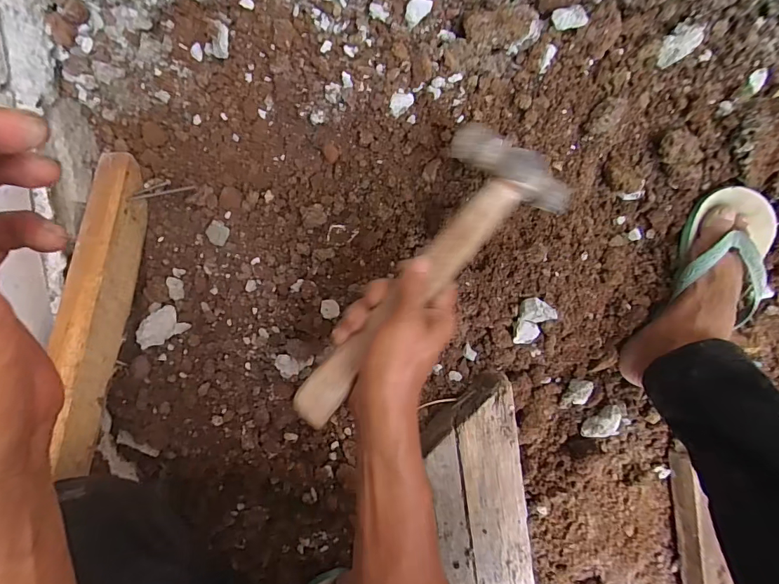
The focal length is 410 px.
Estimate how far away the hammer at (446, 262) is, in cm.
34.7
